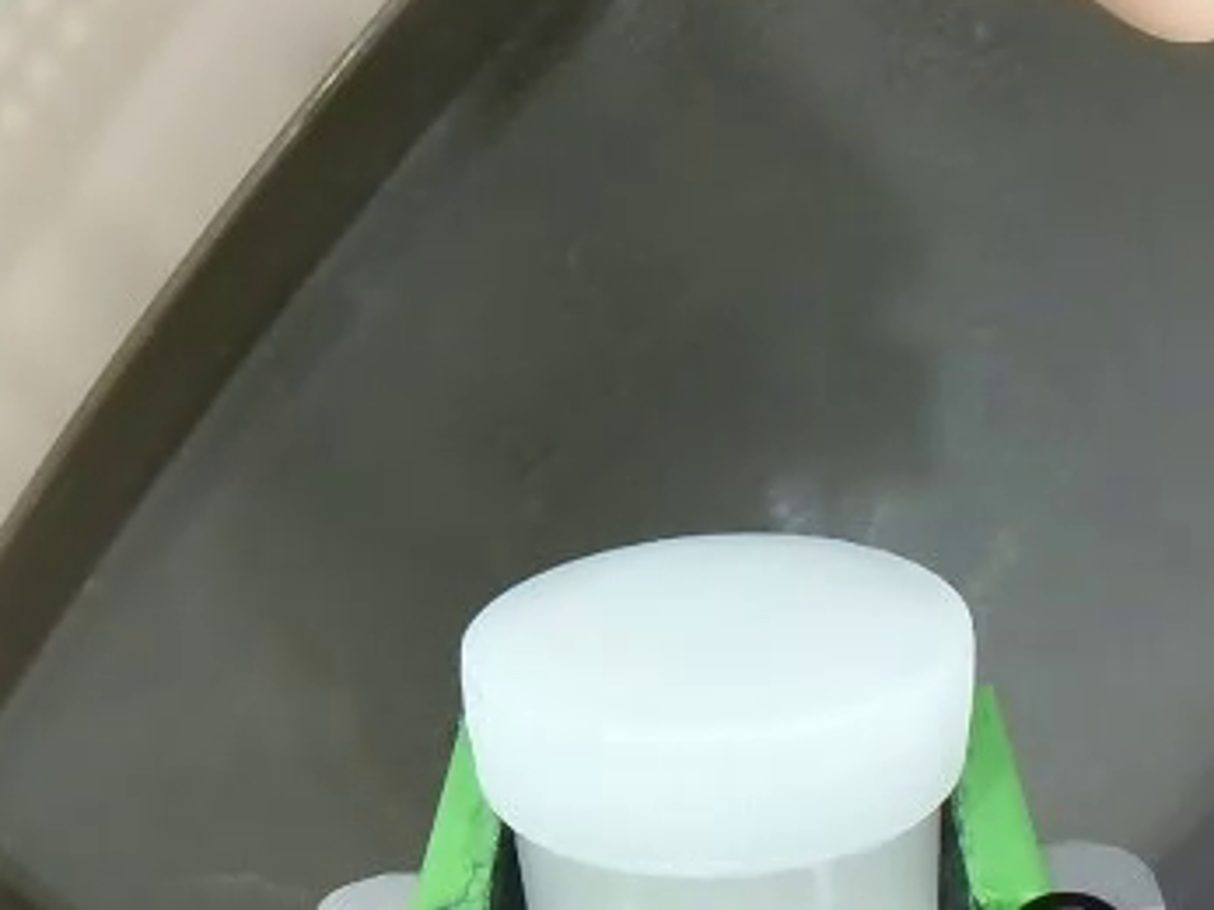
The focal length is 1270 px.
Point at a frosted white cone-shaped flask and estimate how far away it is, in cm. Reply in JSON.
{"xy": [718, 726], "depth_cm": 11.1}
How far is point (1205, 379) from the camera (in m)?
0.271
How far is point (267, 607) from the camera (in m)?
0.266
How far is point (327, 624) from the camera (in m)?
0.268
